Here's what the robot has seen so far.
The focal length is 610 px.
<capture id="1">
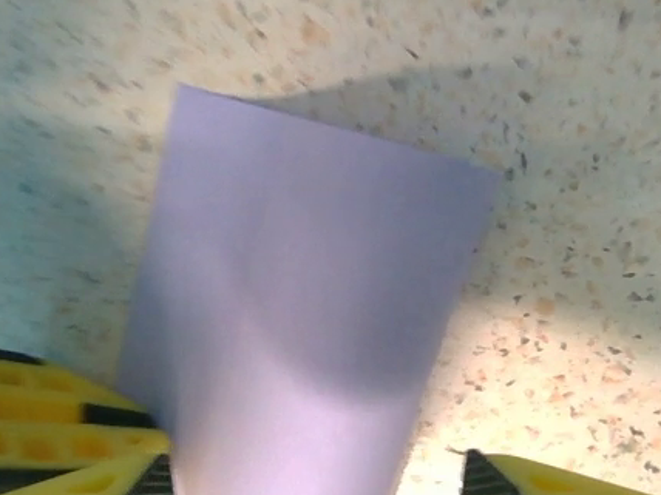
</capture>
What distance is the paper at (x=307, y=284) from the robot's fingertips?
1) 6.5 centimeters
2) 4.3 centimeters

1

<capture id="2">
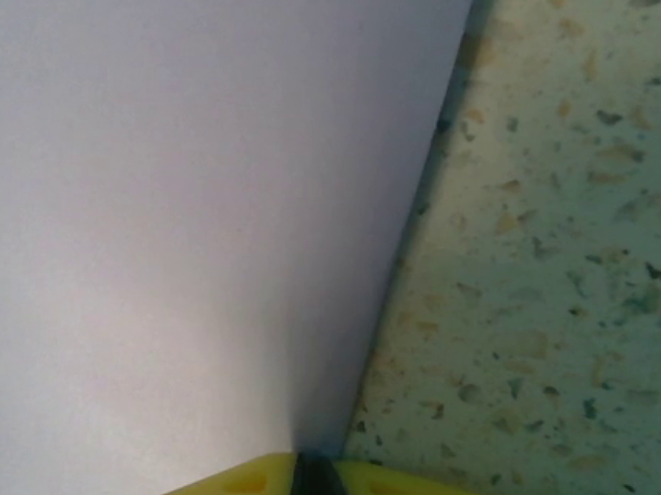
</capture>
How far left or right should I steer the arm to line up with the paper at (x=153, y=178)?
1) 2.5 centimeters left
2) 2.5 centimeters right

1

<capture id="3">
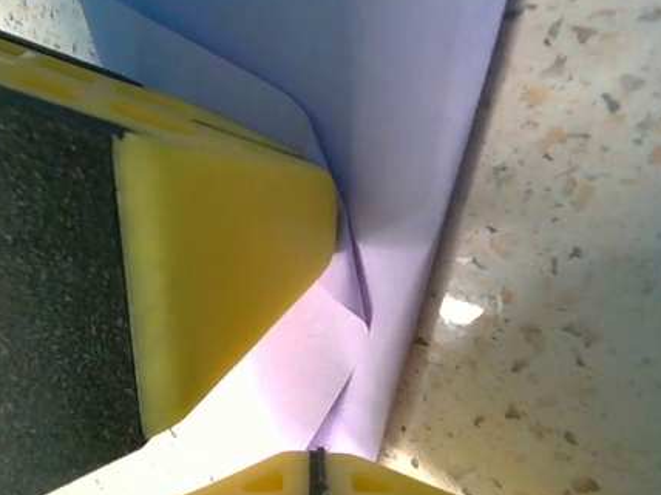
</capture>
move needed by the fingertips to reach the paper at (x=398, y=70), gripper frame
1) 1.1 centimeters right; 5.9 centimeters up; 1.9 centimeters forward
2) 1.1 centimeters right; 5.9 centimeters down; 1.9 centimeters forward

1

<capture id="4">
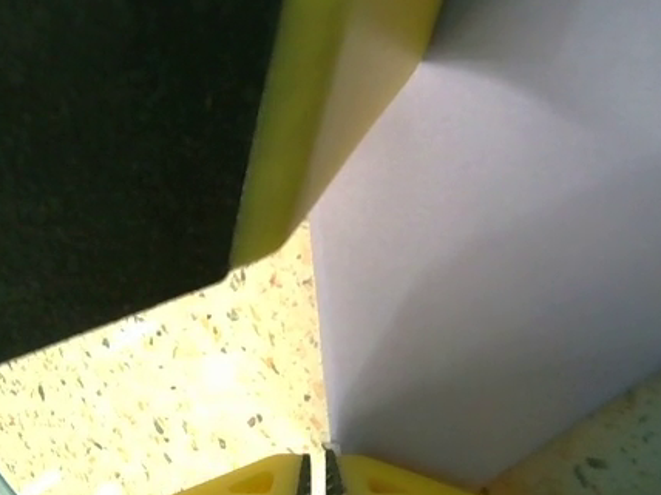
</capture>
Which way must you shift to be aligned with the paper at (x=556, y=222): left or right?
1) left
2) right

2

